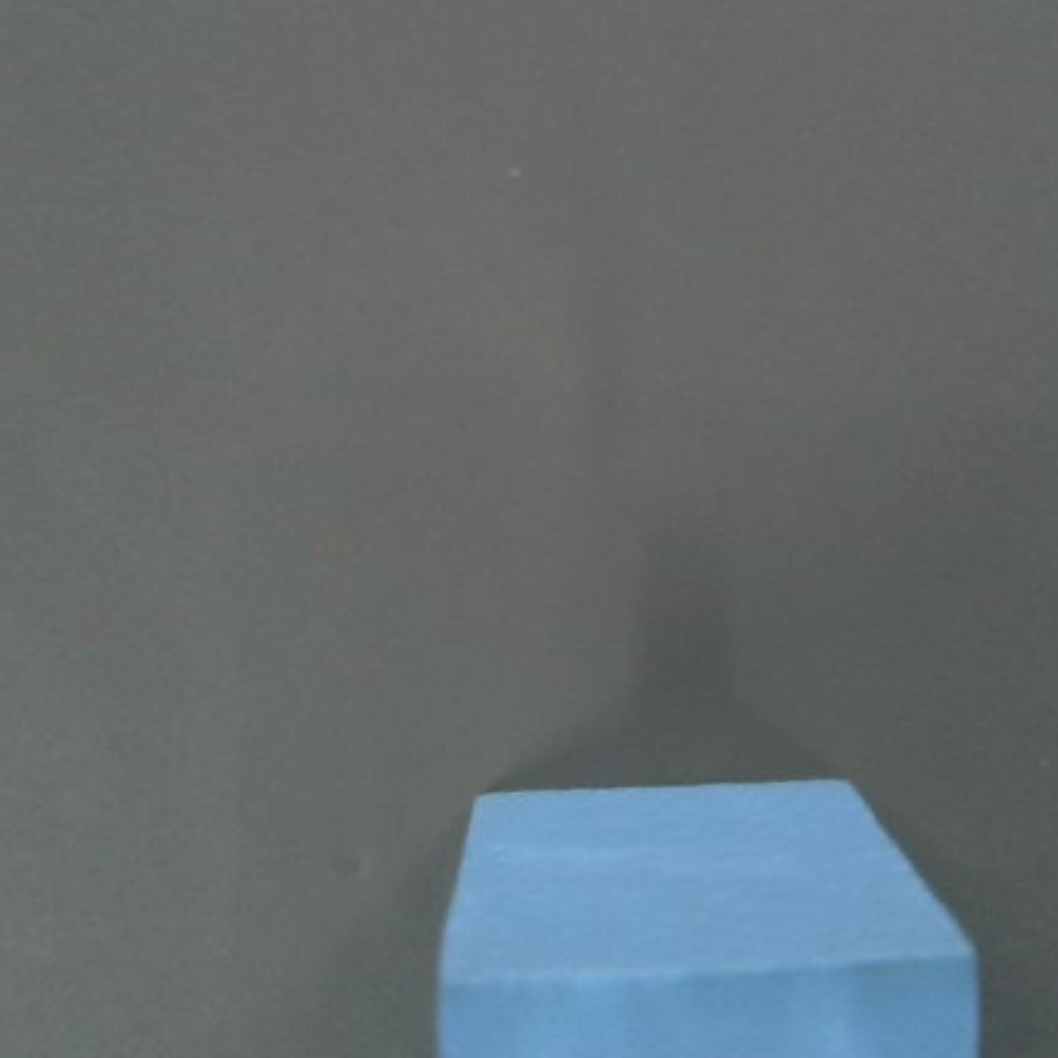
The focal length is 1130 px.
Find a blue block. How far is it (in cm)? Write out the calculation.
Location: (671, 922)
Opposite edges: (449, 919), (951, 919)
Size in pixels = 951 - 449 = 502 px
True size ~ 5.7 cm
Distance from the camera = focal length * true size / size in pixels = 1130 * 5.7 / 502 = 12.8 cm
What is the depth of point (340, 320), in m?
0.187
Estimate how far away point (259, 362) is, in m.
0.187
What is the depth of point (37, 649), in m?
0.190
